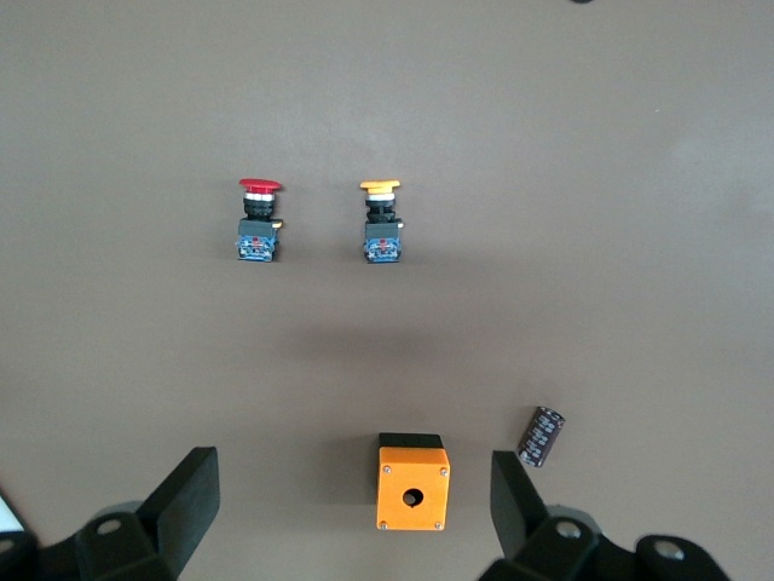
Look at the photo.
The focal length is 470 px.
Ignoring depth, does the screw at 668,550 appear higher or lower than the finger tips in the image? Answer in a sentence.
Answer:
The screw at 668,550 is lower in the image.
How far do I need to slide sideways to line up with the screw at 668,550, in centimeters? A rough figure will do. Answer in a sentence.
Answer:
In the left-right direction, the screw at 668,550 is displaced from the claw by 7cm right.
